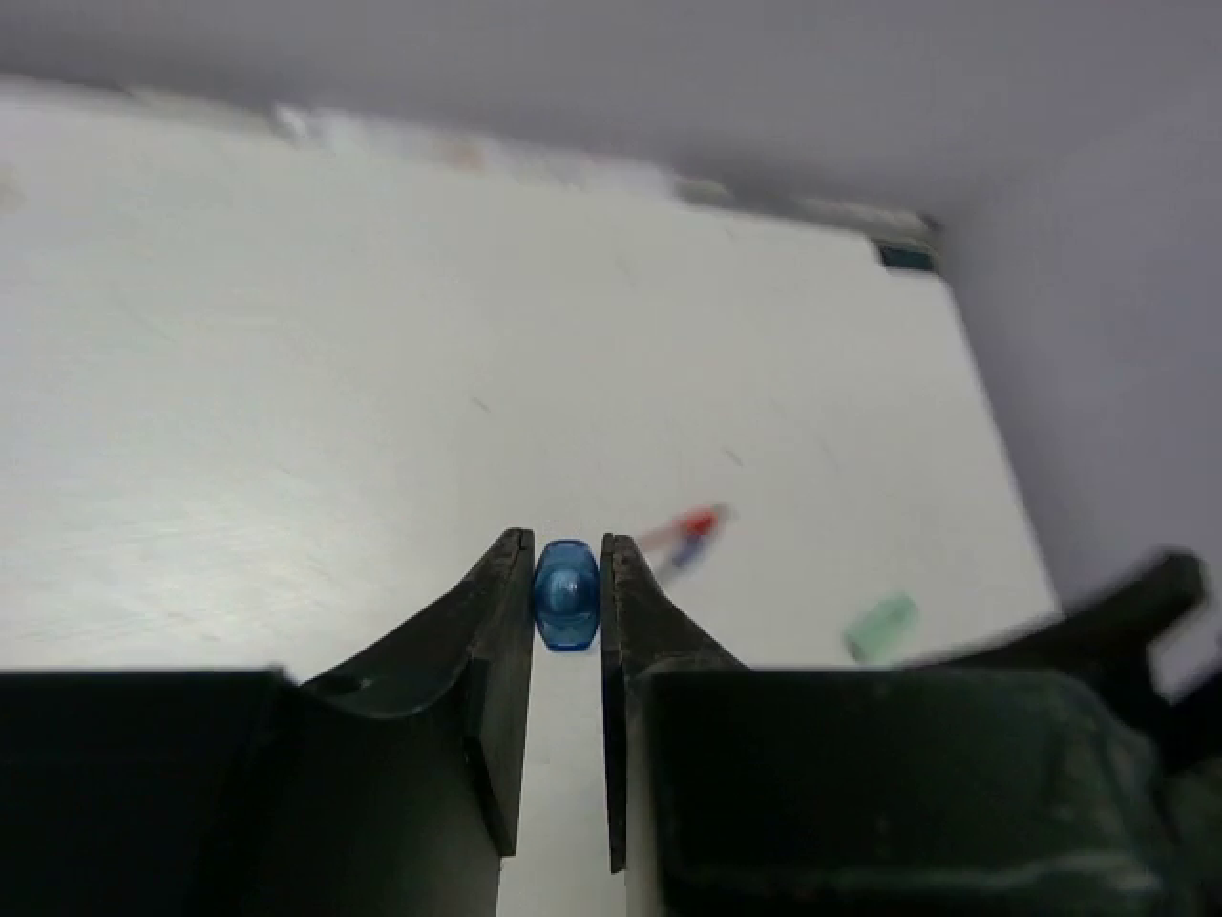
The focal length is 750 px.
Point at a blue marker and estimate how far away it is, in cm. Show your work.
Pixel: (566, 577)
Endpoints: (566, 541), (566, 650)
Apparent size = 650 - 541 = 109 px
True size ~ 2.0 cm
Depth = focal length * true size / apparent size = 750 * 2.0 / 109 = 13.8 cm
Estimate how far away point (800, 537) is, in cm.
59.0
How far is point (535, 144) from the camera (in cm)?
56.1
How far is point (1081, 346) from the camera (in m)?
0.758
